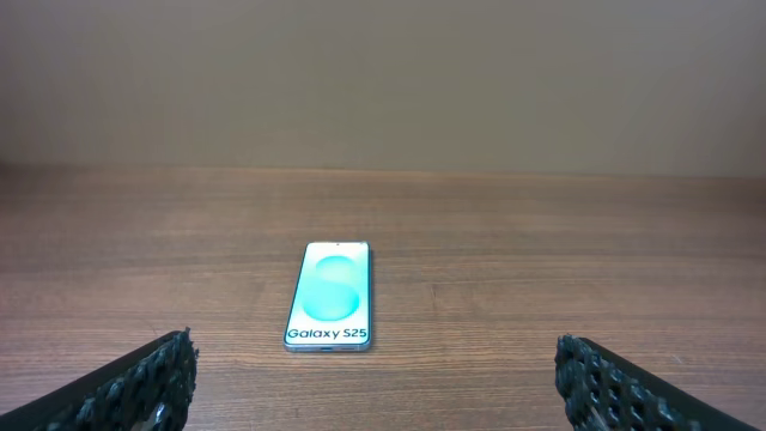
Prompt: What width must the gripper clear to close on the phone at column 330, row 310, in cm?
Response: Approximately 7.0 centimetres.

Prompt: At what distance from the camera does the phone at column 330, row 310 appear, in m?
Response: It's 0.336 metres away.

